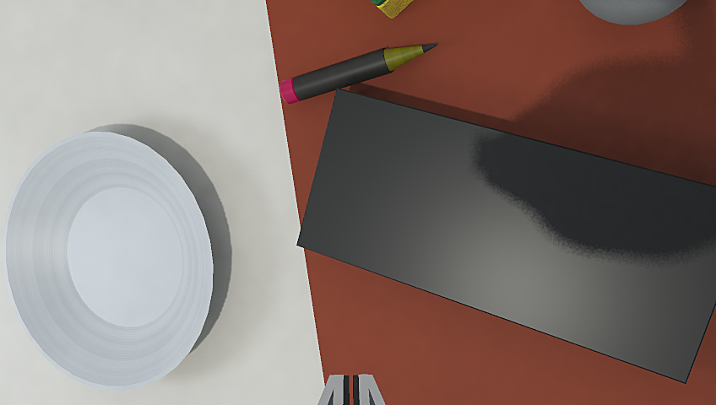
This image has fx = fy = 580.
the box at (519, 229) observed depth - 11 inches
the plate at (107, 261) distance to camera - 16 inches
depth diff point (87, 98) - the marker at (348, 72) - 3 inches
line length the plate at (107, 261) to the box at (519, 229) - 11 inches
